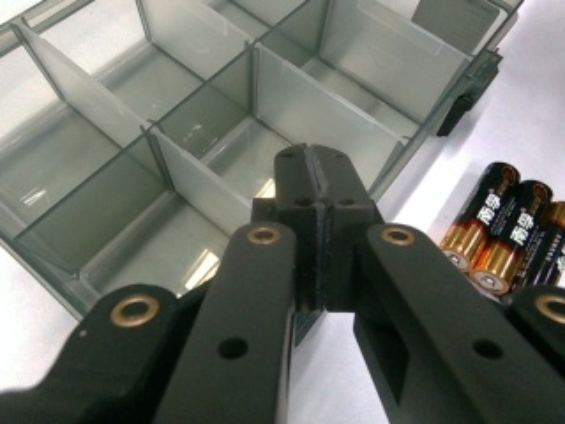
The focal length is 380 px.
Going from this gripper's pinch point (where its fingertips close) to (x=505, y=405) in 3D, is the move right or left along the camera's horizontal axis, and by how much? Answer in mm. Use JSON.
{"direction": "right", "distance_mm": 18}

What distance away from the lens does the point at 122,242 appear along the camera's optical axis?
0.142m

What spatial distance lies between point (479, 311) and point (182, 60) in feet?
0.544

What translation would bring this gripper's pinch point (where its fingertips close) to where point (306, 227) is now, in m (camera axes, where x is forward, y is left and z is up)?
(-0.032, 0.001, -0.008)

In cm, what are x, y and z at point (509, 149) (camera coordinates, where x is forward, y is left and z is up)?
(17.6, -10.6, 2.9)

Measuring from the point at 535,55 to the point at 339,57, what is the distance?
0.114m

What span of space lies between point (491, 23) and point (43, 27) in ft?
0.597

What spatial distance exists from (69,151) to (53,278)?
78 mm

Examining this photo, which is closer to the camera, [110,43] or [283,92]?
[283,92]

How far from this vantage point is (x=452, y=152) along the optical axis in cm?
17.3

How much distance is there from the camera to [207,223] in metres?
0.148

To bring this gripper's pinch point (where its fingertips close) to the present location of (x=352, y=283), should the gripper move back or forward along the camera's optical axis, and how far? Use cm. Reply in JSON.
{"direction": "back", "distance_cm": 2.9}

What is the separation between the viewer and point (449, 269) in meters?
0.060

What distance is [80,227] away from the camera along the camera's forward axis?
120 mm

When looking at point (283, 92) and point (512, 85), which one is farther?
point (512, 85)

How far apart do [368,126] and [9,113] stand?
148 mm

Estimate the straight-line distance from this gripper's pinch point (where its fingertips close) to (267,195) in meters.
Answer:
0.050

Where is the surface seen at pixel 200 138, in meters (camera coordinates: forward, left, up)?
(0.147, 0.031, 0.028)

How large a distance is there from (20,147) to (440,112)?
6.51 inches

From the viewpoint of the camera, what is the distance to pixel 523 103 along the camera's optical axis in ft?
0.619

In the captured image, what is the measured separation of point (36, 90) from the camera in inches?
6.60

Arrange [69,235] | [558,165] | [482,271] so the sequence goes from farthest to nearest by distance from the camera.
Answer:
[558,165] → [482,271] → [69,235]

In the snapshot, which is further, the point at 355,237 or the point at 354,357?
the point at 354,357

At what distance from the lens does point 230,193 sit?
0.110m

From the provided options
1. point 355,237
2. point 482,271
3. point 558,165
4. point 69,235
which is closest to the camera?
point 355,237

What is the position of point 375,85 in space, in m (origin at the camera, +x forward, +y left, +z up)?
(0.176, -0.043, 0.058)

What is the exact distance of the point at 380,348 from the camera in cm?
7.0
